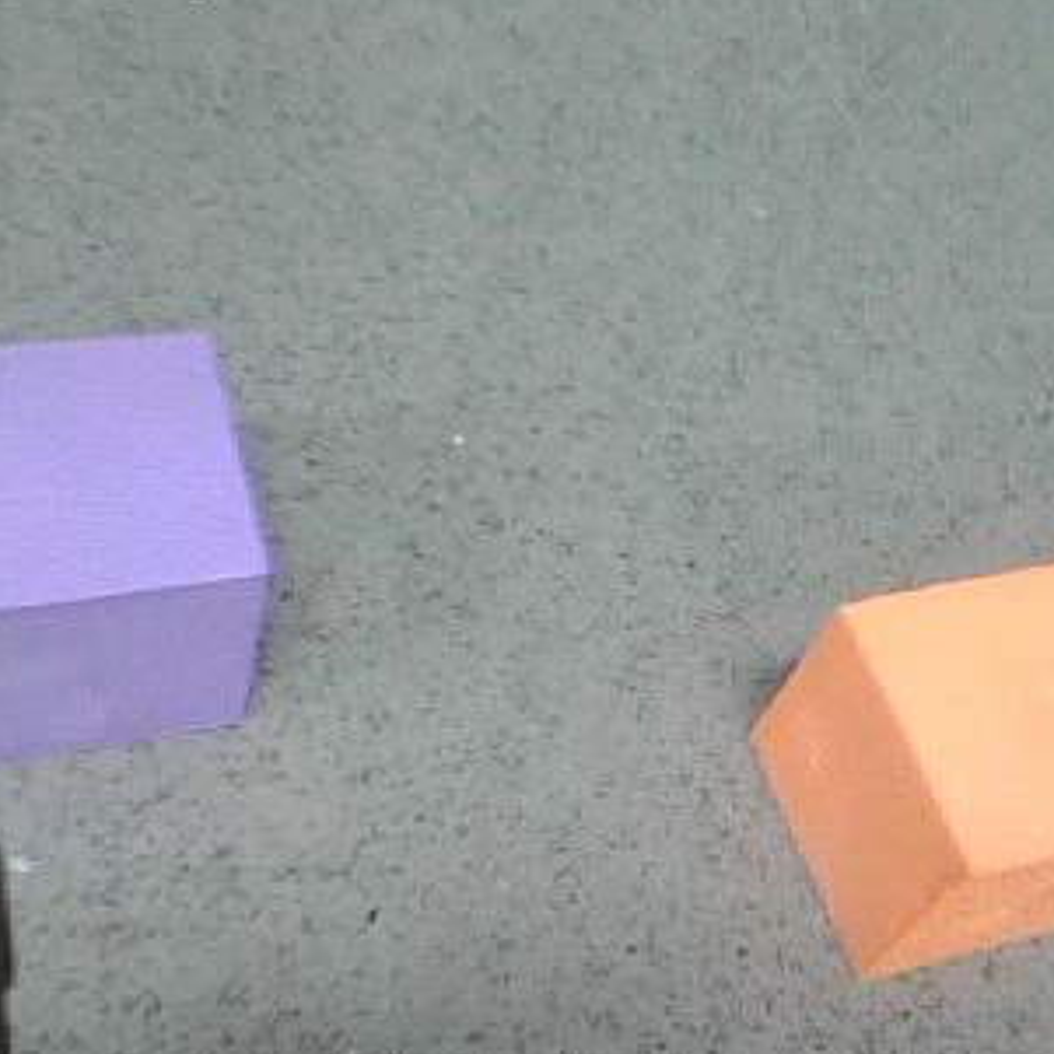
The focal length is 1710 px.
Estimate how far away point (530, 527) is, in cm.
42.0
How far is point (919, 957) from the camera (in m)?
0.368
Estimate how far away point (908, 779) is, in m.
0.339
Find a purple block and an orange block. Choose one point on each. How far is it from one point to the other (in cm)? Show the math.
Purple block: at (85, 527), depth ≈ 32.0 cm
Orange block: at (975, 768), depth ≈ 33.7 cm
Gap in the image plane ≈ 17.6 cm
Depth gap = 33.7 − 32.0 = 1.7 cm
Straight-line distance = √(gap in the image plane² + depth gap²) = √(17.6² + 1.7²) = 17.7 cm
